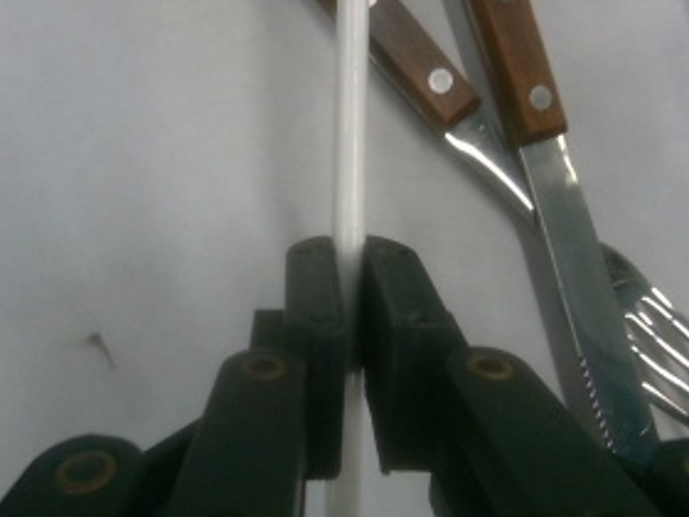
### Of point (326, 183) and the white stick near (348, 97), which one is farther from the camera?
Point (326, 183)

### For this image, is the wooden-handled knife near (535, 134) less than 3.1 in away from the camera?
Nope

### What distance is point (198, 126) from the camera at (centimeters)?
12.8 cm

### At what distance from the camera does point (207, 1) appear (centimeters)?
12.9 cm

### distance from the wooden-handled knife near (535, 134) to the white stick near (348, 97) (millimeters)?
61 mm

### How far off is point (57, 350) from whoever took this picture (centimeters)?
12.2 cm

